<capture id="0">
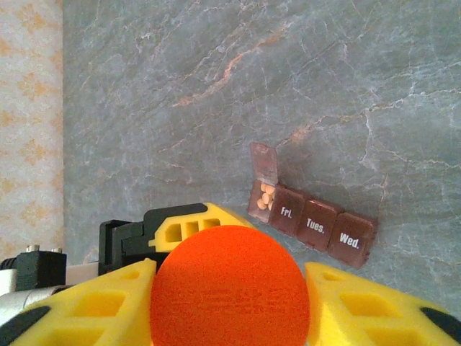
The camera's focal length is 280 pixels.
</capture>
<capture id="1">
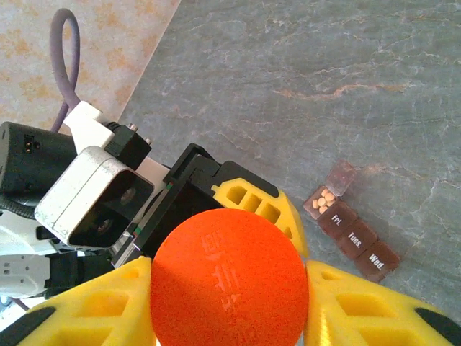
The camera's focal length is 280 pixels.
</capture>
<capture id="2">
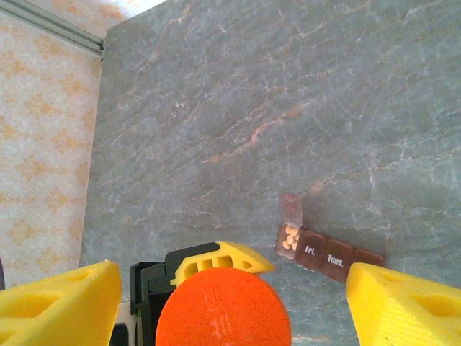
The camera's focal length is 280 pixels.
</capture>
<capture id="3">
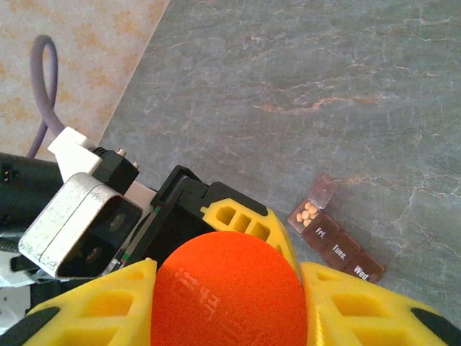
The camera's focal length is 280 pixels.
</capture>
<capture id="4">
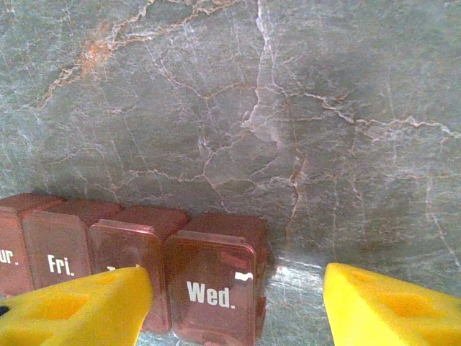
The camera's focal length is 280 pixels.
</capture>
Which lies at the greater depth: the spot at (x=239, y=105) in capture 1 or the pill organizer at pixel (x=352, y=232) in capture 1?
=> The spot at (x=239, y=105) in capture 1.
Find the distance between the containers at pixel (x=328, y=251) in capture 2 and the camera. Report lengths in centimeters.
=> 29.6 cm.
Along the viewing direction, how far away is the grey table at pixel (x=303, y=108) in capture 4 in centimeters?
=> 8.7 cm.
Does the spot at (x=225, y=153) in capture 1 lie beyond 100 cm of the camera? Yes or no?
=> No.
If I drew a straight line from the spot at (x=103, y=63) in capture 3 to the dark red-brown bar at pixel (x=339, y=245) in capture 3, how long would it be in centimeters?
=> 65.5 cm.
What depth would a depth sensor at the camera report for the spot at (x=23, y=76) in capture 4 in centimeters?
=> 11.3 cm.
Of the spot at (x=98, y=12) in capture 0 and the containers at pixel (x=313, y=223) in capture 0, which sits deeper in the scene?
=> The spot at (x=98, y=12) in capture 0.
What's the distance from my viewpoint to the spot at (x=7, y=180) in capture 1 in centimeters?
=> 17.6 cm.
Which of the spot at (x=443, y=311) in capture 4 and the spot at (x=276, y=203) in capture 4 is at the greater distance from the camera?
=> The spot at (x=276, y=203) in capture 4.
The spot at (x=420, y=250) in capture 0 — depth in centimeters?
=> 20.9 cm.
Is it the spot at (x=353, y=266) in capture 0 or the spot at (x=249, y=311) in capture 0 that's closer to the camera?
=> The spot at (x=249, y=311) in capture 0.
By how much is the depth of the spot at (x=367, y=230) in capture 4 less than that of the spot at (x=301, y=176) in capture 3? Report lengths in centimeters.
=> 27.8 cm.
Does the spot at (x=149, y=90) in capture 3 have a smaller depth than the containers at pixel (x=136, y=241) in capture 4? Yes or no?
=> No.
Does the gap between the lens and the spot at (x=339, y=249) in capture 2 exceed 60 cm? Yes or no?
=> No.
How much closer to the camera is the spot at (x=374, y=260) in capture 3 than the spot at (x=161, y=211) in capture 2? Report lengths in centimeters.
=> 20.7 cm.
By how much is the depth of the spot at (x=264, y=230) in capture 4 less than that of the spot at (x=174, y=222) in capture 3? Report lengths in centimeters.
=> 8.8 cm.
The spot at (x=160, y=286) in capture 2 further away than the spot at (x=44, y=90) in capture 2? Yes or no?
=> No.
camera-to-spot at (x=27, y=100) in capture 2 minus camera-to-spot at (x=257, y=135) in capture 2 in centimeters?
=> 23.0 cm.
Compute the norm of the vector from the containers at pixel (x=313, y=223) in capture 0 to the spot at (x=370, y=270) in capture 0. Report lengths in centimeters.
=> 6.0 cm.
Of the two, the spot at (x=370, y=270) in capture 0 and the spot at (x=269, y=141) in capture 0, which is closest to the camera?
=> The spot at (x=370, y=270) in capture 0.
